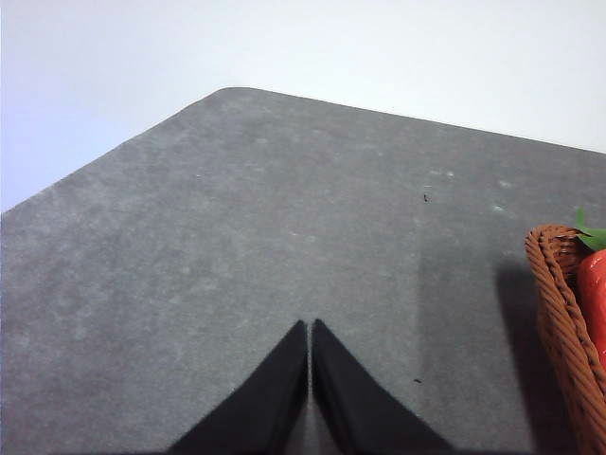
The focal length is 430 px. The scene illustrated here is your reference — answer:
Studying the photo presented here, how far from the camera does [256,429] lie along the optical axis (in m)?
0.07

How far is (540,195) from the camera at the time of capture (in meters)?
0.52

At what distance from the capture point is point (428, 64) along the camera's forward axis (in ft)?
2.24

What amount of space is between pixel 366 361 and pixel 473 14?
1.879 ft

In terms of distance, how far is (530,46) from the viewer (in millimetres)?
643

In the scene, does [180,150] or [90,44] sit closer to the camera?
[180,150]

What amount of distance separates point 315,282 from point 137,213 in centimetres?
17.6

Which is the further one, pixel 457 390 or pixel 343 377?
pixel 457 390

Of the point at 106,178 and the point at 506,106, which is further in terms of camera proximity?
the point at 506,106

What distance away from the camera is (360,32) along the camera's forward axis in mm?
678

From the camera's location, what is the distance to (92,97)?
0.81m

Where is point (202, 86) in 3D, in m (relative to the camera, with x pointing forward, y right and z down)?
(0.771, -0.202, -0.250)

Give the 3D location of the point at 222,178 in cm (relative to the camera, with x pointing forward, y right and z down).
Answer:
(46.4, -9.9, -5.2)

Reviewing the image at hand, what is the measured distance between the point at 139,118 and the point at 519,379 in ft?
2.56

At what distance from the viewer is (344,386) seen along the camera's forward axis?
0.289ft

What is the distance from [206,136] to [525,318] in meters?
0.42

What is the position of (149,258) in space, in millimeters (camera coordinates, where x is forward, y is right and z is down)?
(337, -130, 25)

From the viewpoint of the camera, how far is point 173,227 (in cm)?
37.6

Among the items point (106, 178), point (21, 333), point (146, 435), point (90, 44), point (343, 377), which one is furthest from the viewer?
point (90, 44)

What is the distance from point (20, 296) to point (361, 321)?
0.23m

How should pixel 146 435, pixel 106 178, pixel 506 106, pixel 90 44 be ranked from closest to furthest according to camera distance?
pixel 146 435 → pixel 106 178 → pixel 506 106 → pixel 90 44

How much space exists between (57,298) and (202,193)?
173mm

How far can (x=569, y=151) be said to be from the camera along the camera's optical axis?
0.68 meters
